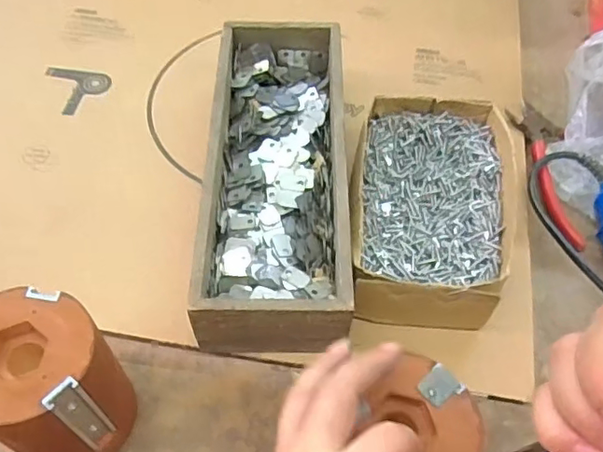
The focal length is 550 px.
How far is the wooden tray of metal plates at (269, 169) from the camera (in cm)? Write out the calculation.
Opposite edges: (271, 23), (269, 352)
True size ≈ 25.3 cm
Size in the image = √((271 − 269)² + (352 − 23)²) = 329 px
Distance = focal length × true size / size in the image = 550 × 25.3 / 329 = 42.3 cm
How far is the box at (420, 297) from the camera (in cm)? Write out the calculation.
Opposite edges: (430, 97), (430, 328)
True size ≈ 17.2 cm
Size in the image = 328 − 97 = 231 px
Distance = focal length × true size / size in the image = 550 × 17.2 / 231 = 41.0 cm
